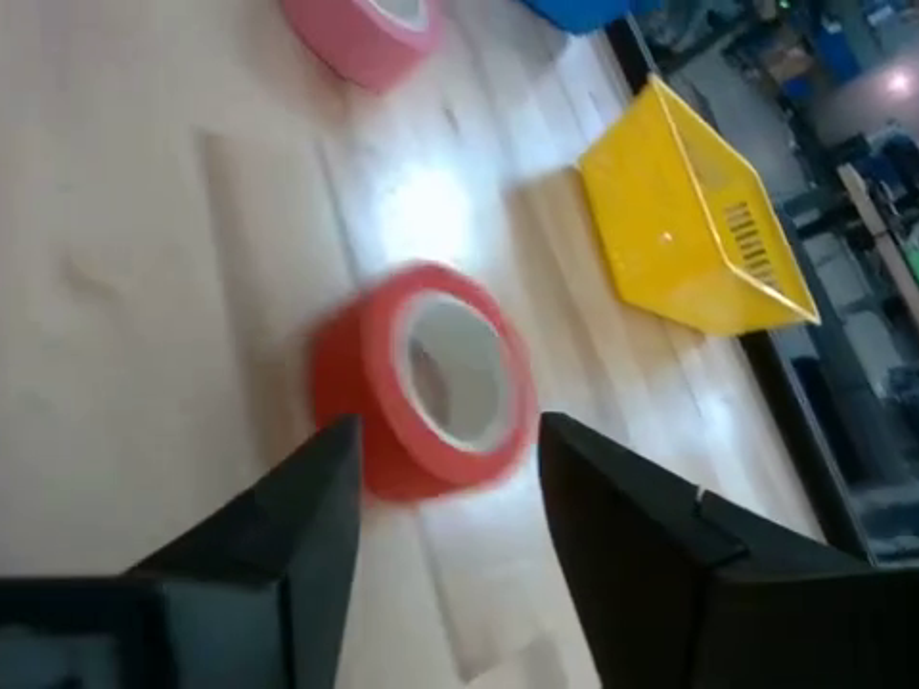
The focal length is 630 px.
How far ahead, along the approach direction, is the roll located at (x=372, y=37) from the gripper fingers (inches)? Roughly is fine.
Approx. 5 in.
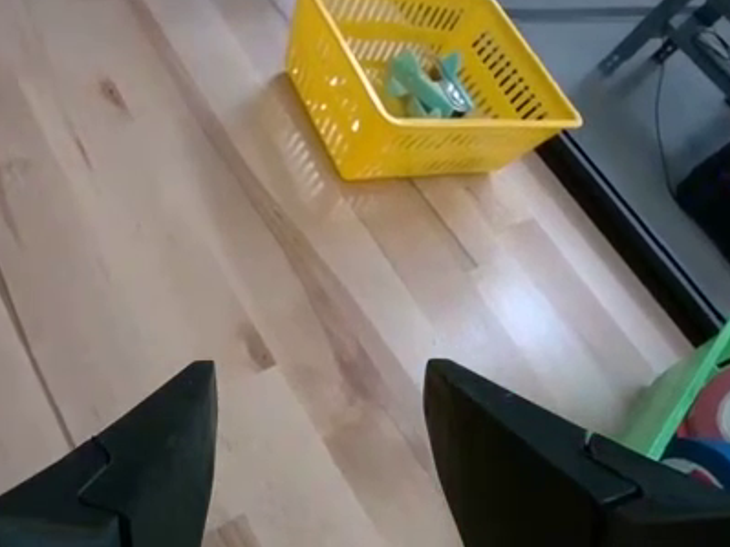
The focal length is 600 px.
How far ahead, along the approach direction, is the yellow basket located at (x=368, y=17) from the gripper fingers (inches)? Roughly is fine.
Approx. 11 in.
